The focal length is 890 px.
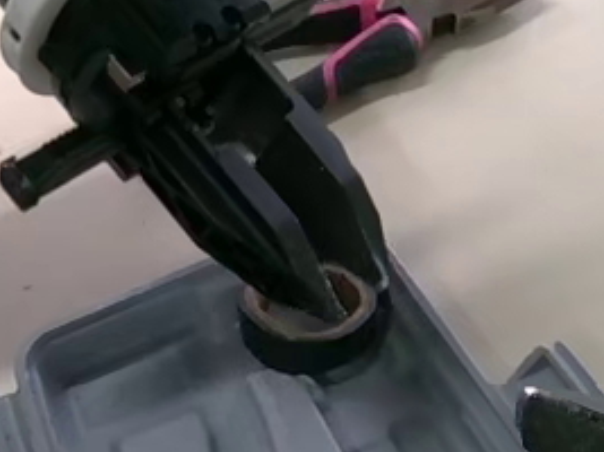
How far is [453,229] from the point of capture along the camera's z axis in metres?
0.304

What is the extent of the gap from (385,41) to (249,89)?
11.2cm

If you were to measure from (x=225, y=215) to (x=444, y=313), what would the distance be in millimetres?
85

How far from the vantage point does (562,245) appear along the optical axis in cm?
29.6

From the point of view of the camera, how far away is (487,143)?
12.97 inches

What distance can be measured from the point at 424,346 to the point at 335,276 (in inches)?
1.26

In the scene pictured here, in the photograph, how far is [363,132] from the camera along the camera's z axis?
33.8 cm

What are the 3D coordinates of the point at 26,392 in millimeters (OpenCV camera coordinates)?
(-82, 49, 250)

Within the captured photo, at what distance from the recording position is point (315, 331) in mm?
252

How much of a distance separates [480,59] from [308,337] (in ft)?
0.513

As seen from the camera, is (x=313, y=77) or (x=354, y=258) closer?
(x=354, y=258)

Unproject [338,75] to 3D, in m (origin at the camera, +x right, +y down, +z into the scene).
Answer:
(0.012, -0.054, 0.342)

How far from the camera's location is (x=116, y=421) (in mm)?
256

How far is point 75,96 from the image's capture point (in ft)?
0.765

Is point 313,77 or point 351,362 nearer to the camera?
point 351,362

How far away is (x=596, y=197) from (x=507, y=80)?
0.064m

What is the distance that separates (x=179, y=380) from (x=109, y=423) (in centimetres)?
2.5

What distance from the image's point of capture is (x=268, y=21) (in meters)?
0.245

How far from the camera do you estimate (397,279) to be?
26.7 cm

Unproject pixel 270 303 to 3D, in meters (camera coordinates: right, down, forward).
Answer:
(-0.010, 0.023, 0.258)
